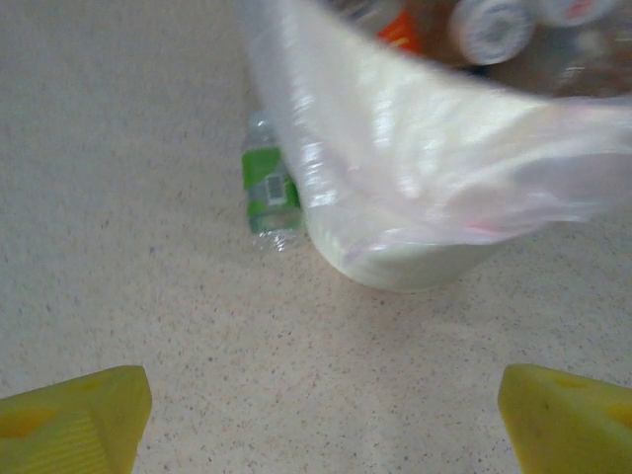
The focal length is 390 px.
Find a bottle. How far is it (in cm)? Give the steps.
Pixel: (464, 34)
Opposite edges: (420, 34), (531, 34)
Size in pixels = 531 - 420 = 111 px
Real size ~ 5.0 cm
Distance = focal length * real size / size in pixels = 390 * 5.0 / 111 = 17.6 cm
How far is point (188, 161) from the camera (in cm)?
46.5
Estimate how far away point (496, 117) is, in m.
0.131
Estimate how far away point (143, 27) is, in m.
0.552
